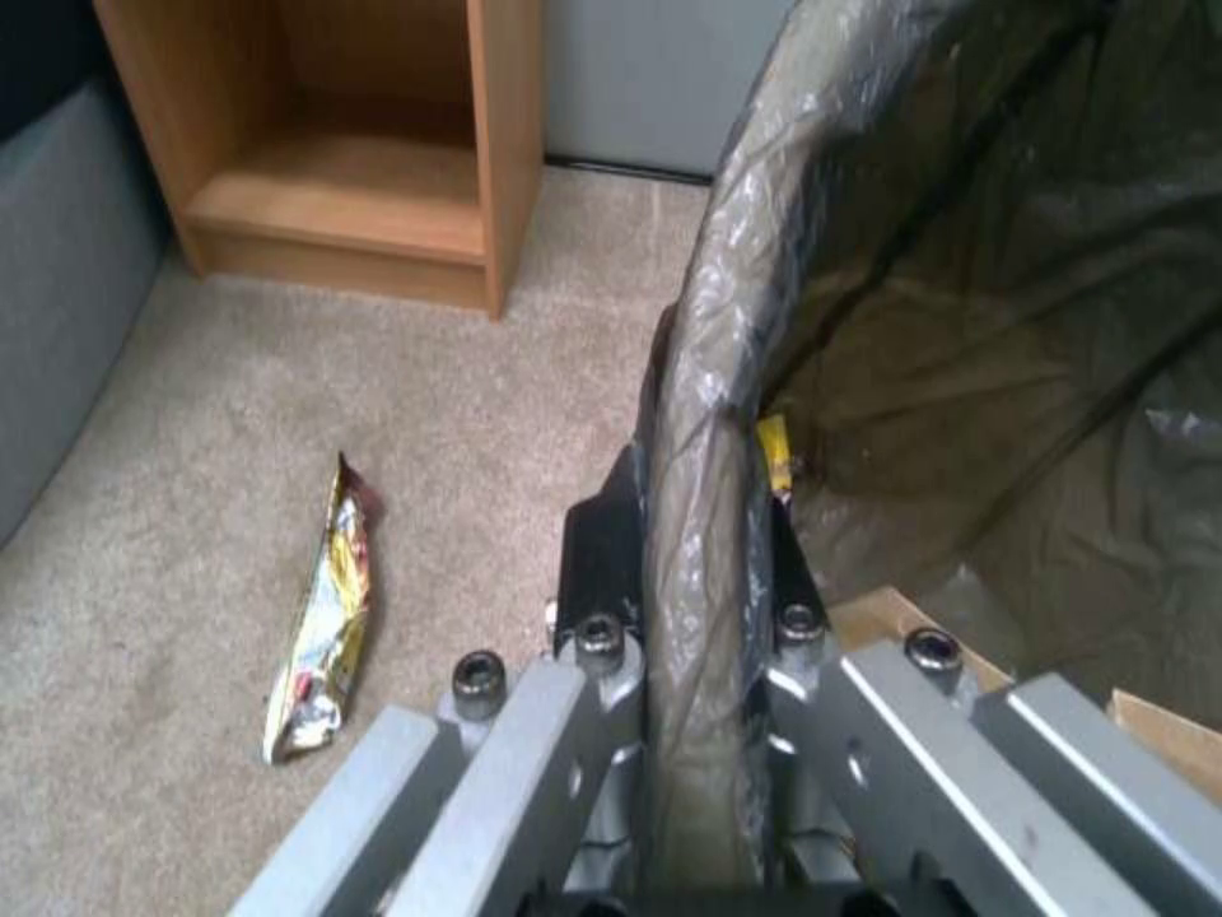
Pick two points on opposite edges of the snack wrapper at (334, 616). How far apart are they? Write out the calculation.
Actual span ~ 6.0 cm
Endpoints: (303, 607), (369, 626)
Span in the image = sqrt((369 - 303)**2 + (626 - 607)**2) = 69 px
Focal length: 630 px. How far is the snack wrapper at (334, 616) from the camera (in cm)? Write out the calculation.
Depth = focal length * actual span / span in the image = 630 * 6.0 / 69 = 54.8 cm
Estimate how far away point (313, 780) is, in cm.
47.6
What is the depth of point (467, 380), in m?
0.738
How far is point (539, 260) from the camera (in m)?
0.867
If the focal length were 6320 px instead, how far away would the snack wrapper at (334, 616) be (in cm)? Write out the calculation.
Depth = focal length * actual span / span in the image = 6320 * 6.0 / 69 = 549.6 cm
